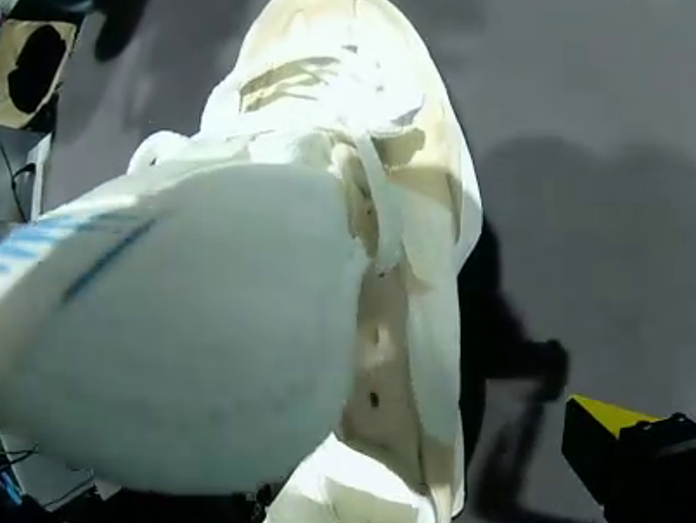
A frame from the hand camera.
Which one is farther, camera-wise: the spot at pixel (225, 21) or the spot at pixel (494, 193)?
spot at pixel (225, 21)

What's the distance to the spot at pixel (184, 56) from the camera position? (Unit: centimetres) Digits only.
22.8

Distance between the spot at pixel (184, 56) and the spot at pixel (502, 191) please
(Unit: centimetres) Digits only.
24.6

